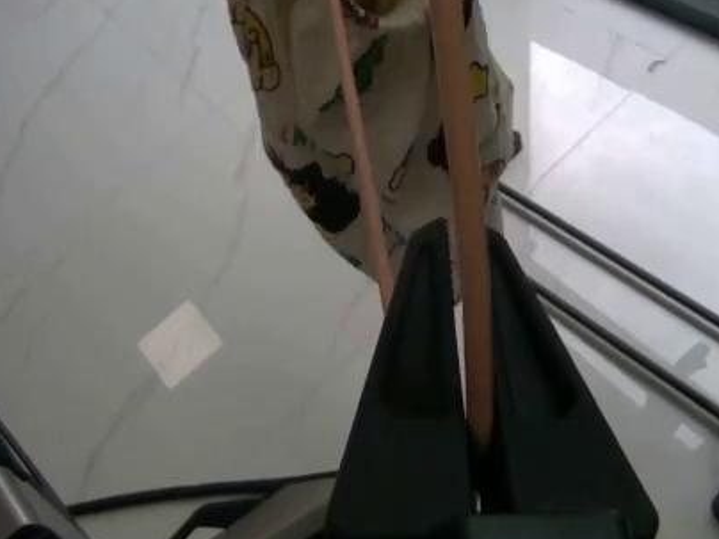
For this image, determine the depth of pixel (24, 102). 160.2 cm
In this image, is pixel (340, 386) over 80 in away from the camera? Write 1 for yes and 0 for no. 0
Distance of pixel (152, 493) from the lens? 106.2 cm
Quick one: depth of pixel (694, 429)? 95.6 cm
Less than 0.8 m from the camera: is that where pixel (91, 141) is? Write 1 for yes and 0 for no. 0
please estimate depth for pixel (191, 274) 125.1 cm
